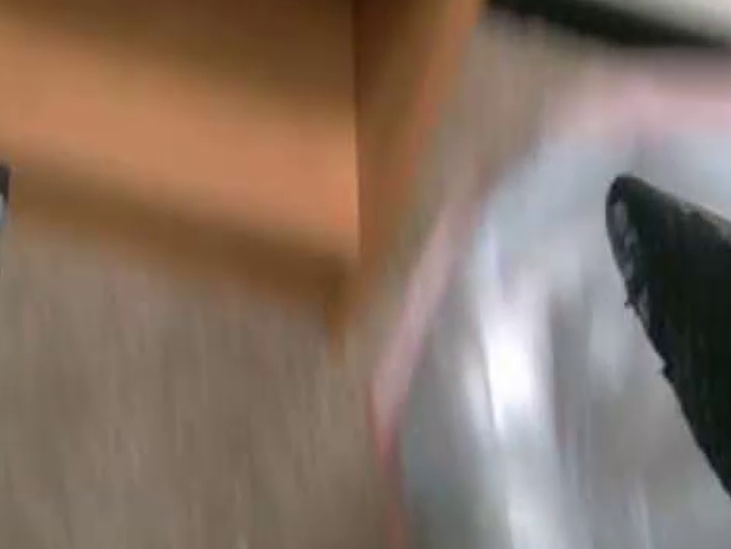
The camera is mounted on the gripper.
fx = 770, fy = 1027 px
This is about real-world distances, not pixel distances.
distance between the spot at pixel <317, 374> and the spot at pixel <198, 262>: 88mm.
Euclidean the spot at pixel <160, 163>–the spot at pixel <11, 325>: 110mm.
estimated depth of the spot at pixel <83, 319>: 436mm.
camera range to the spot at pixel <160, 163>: 431mm.
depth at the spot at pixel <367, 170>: 450mm.
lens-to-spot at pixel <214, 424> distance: 436mm.
